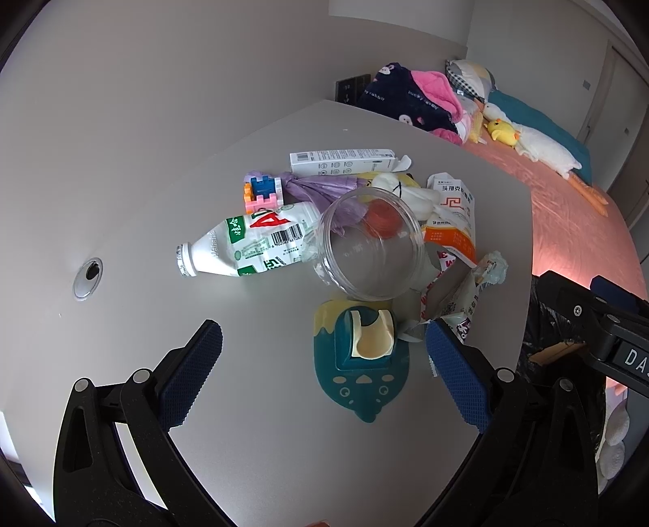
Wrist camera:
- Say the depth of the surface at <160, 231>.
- around 10.1 inches
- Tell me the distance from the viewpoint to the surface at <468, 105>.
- around 44.0 inches
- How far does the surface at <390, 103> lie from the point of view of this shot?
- around 20.6 inches
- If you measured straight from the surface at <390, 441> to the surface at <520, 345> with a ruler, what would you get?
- around 6.5 inches
